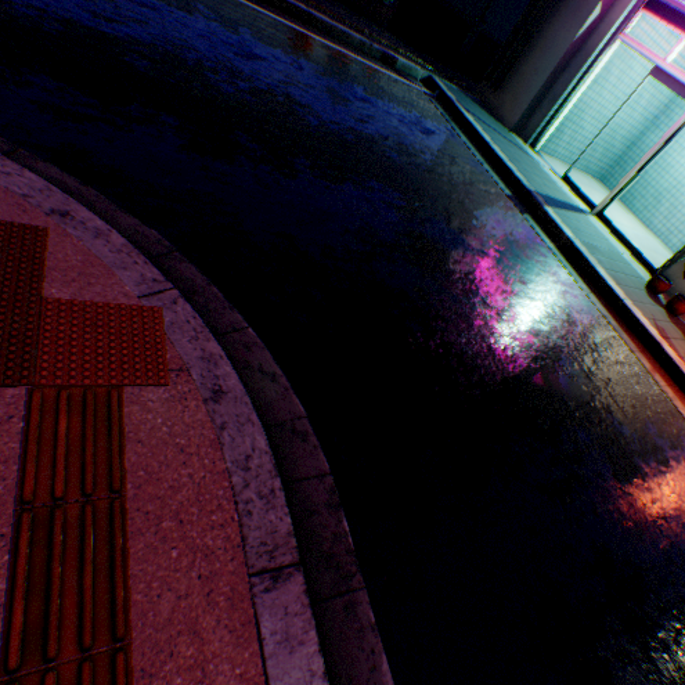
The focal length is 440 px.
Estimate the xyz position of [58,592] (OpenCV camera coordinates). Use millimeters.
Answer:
(-901, 805, 1495)

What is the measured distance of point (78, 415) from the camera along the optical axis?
6.23 feet

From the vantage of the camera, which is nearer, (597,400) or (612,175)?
(597,400)

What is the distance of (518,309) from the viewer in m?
4.78

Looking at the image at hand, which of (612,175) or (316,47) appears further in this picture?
(612,175)

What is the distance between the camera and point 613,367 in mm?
4903

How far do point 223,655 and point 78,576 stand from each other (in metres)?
0.56

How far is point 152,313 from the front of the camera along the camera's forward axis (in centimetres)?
238

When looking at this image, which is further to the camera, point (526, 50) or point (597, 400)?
point (526, 50)

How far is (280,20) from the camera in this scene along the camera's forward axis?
26.0 ft

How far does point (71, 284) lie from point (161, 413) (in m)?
0.83

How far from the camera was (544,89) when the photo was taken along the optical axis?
9.32m

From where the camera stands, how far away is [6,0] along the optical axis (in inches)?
167

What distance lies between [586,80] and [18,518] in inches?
441

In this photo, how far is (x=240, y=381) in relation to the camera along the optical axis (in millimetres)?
2338

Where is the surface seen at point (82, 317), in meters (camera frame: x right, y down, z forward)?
(-1.20, -0.11, 2.20)

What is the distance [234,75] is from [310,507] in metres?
5.23

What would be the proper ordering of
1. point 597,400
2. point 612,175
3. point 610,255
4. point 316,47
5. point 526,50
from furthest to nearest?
point 612,175 > point 526,50 > point 316,47 > point 610,255 > point 597,400

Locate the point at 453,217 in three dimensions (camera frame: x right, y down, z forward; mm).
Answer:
(1452, -1607, 5647)

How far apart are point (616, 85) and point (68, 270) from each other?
1137 centimetres

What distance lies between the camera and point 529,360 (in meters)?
4.16

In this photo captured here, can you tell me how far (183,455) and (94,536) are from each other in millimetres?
424

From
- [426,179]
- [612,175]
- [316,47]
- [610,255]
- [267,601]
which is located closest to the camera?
[267,601]
